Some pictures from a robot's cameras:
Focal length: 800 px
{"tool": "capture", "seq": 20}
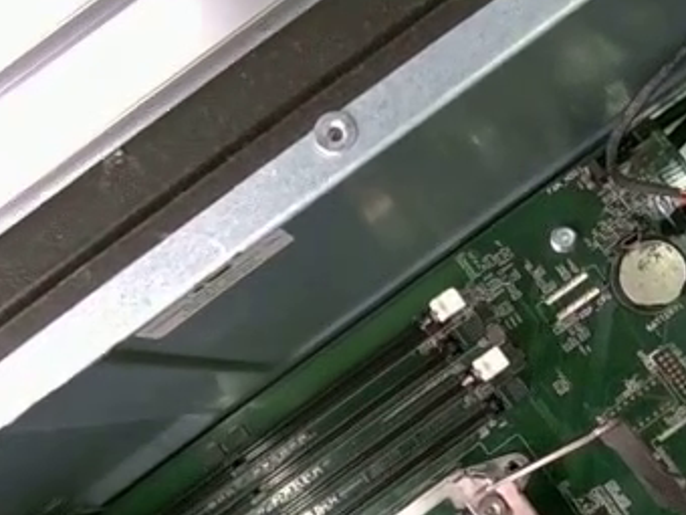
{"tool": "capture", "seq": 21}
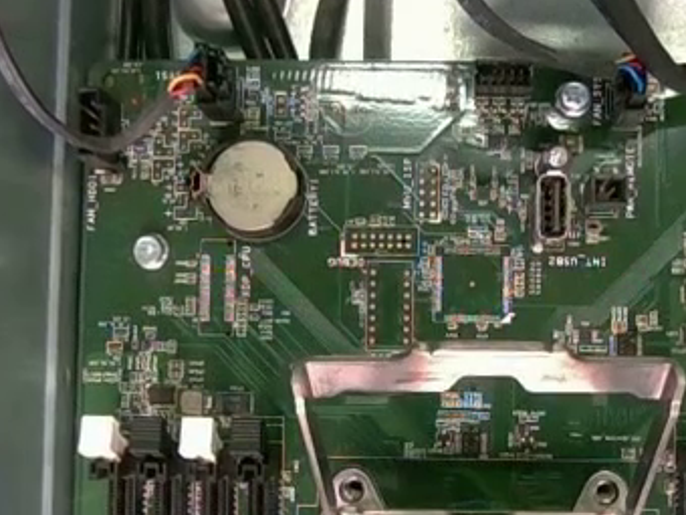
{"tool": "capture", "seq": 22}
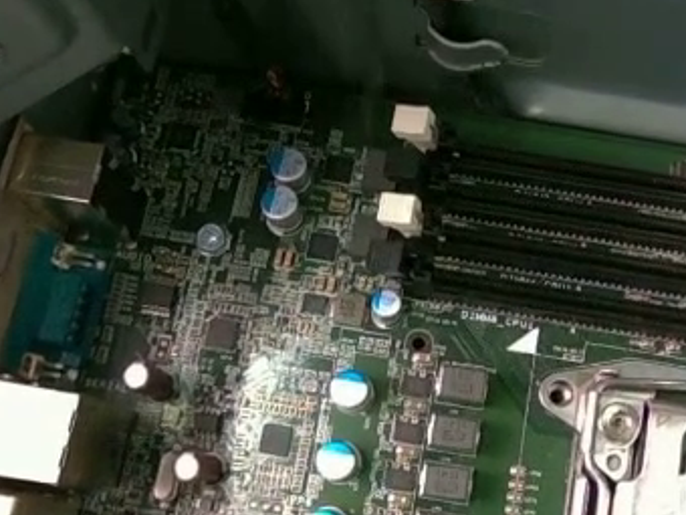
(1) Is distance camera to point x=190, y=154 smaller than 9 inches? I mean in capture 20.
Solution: yep
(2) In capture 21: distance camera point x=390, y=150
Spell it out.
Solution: seven inches
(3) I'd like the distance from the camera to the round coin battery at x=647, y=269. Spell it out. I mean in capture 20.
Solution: nine inches
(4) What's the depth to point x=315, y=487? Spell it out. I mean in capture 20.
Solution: nine inches
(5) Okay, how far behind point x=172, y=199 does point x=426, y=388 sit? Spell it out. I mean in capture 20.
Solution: five inches
